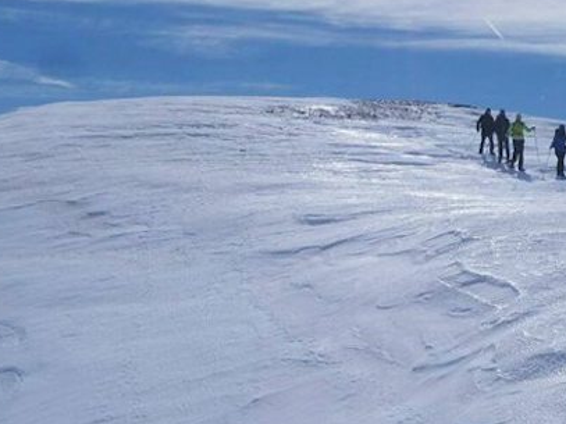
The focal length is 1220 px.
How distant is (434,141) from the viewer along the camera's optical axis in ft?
118

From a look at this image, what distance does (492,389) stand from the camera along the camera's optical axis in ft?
39.0

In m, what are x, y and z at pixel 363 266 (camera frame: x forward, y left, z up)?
(17.94, -1.19, -0.80)

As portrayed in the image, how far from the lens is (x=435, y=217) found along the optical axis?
67.9ft

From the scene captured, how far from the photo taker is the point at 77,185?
2683 cm

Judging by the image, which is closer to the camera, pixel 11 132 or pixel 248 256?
pixel 248 256

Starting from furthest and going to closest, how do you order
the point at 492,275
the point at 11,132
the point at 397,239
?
the point at 11,132 > the point at 397,239 > the point at 492,275

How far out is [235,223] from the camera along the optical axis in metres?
22.2

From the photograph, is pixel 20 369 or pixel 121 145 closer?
pixel 20 369

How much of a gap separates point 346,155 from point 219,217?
366 inches

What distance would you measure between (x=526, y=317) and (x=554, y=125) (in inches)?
1178

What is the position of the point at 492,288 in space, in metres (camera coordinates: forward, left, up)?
(15.39, -2.68, -0.98)

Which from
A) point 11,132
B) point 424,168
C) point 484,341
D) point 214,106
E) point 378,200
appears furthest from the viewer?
point 214,106

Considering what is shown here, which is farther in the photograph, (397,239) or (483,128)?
(483,128)

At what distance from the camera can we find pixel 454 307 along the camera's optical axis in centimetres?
1494

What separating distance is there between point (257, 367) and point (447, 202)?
923cm

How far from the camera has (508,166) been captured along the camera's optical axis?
3103 cm

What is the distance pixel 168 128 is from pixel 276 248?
16921 mm

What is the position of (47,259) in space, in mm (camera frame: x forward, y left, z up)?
(20917, 3936, -794)

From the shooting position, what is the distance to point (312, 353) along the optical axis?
14489 millimetres

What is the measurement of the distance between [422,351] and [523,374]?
1824 mm

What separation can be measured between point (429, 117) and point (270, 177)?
1700 centimetres

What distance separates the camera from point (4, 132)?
35.8 m
